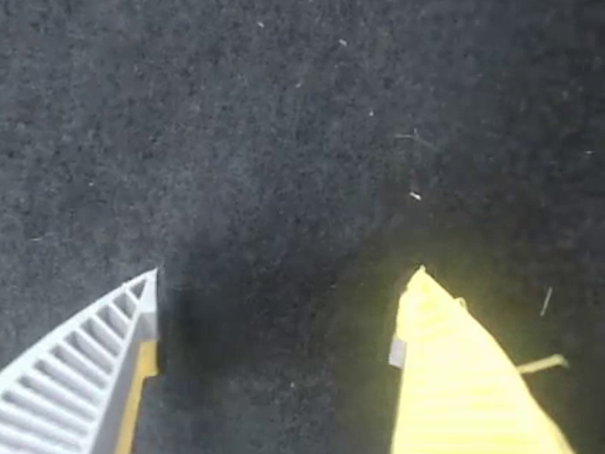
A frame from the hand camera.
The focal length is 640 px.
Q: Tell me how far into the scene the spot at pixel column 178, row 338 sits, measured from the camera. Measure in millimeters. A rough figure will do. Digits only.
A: 126
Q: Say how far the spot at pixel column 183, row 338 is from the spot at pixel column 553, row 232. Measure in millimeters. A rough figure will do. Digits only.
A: 75
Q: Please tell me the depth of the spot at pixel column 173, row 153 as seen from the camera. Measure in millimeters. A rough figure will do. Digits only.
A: 122
